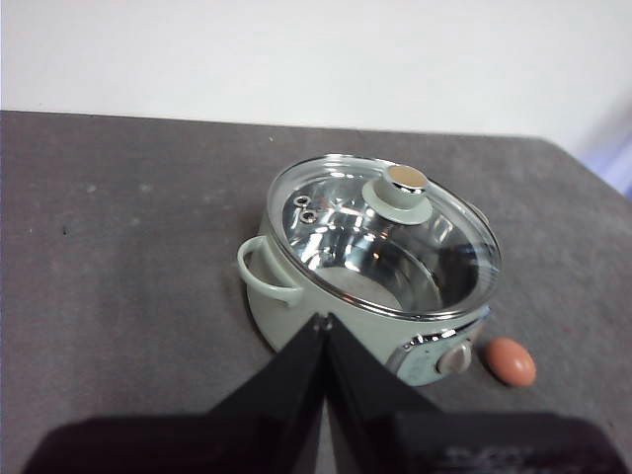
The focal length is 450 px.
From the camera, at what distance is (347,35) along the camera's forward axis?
77.6 centimetres

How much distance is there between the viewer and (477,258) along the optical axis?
18.35 inches

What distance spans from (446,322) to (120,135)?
566mm

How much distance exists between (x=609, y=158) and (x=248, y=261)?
1.28 m

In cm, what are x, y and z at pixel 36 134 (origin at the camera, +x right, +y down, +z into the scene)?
(-40.6, -14.6, 63.8)

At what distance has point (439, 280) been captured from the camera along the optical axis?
516 millimetres

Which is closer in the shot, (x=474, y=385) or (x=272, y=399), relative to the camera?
(x=272, y=399)

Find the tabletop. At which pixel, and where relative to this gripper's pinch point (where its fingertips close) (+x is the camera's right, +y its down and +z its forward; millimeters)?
(129, 248), offset (-222, -15, 386)

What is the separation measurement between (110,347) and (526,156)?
91.7 centimetres

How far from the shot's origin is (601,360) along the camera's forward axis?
1.863 feet

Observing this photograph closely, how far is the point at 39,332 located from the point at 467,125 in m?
0.91

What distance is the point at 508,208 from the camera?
2.631 feet

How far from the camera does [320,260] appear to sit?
0.54m

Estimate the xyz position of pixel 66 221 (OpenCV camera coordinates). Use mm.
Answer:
(-299, -19, 526)

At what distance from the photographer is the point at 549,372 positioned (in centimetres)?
53.2

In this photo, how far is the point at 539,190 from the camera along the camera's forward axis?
88.7cm

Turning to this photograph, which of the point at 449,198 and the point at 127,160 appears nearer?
the point at 449,198

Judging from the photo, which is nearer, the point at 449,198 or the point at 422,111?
the point at 449,198
